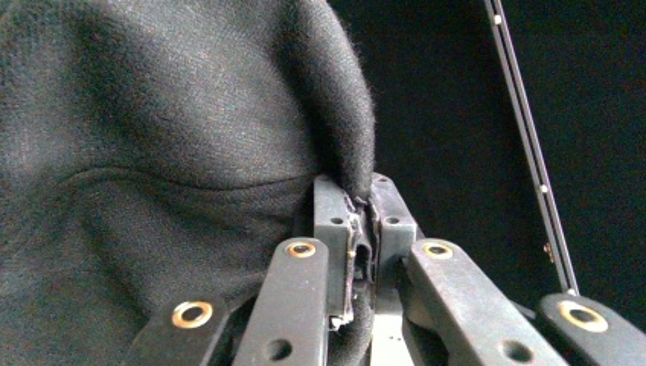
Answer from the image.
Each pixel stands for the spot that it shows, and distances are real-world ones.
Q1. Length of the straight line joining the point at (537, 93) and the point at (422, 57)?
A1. 37.2 cm

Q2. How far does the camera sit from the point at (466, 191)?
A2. 114.9 cm

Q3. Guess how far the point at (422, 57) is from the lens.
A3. 112.8 cm

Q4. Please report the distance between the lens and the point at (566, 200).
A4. 101.6 cm

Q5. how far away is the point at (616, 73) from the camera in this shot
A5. 91.2 cm

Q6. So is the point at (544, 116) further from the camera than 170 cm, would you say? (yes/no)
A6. No

